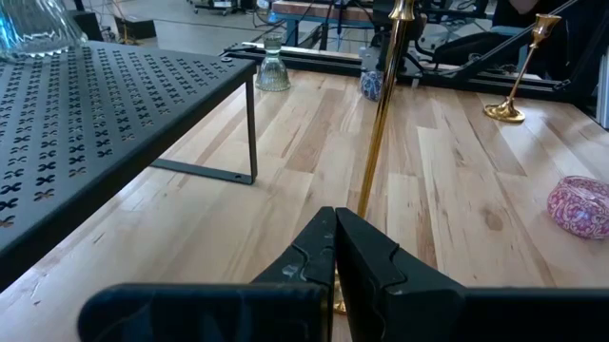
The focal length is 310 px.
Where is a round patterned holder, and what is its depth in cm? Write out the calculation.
Location: (578, 199)
Edge pixels: (578, 177), (578, 235)
Apparent span = 235 - 177 = 58 px
Real span ~ 5.9 cm
Distance = focal length * real span / apparent span = 310 * 5.9 / 58 = 31.5 cm
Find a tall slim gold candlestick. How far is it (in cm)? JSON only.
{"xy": [501, 112], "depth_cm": 53.4}
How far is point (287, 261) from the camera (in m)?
0.067
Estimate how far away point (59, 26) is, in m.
0.266
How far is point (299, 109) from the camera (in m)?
0.518
